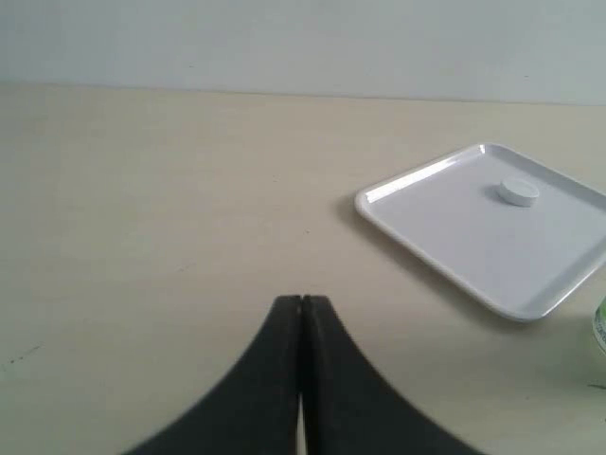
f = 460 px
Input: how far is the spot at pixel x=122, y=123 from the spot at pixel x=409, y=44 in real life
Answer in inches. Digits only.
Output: 16.3
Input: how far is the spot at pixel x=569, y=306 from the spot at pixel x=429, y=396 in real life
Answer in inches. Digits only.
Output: 6.4
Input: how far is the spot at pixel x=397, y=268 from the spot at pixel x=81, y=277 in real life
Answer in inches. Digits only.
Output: 10.2
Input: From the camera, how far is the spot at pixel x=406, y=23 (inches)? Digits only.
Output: 26.1
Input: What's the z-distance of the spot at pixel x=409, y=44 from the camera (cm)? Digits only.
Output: 68.3
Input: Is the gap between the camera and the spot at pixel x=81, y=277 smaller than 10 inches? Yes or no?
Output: no
